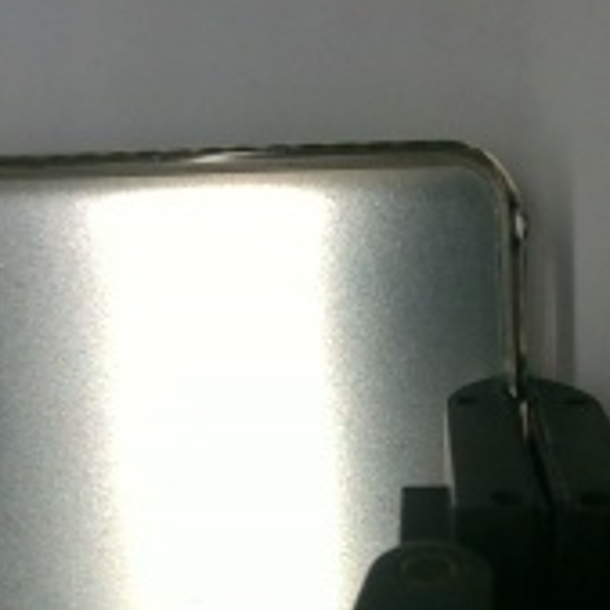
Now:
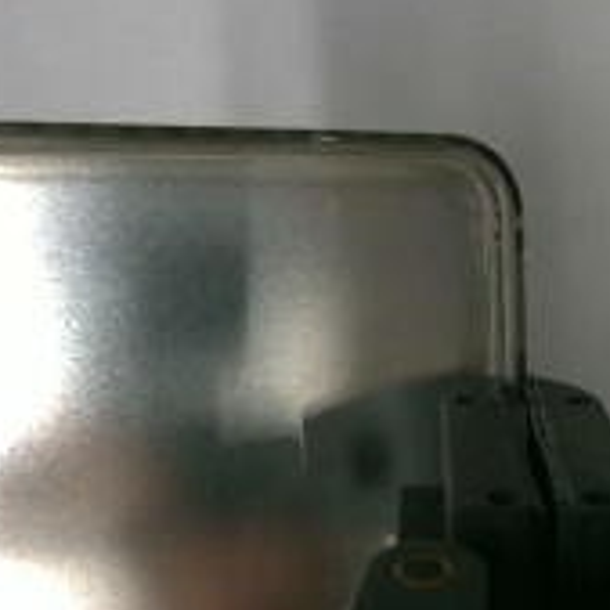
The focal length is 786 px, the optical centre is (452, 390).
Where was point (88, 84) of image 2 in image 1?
out of view
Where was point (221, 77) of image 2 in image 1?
out of view
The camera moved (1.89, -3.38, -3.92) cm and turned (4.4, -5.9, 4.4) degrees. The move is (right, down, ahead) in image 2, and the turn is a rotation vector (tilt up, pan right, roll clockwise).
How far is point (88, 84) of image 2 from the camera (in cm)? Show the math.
Same point in image 1: out of view, so can't triangulate
Estimated depth ≈ 19.6 cm
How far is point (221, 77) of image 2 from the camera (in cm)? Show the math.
Same point in image 1: out of view, so can't triangulate
Estimated depth ≈ 17.7 cm
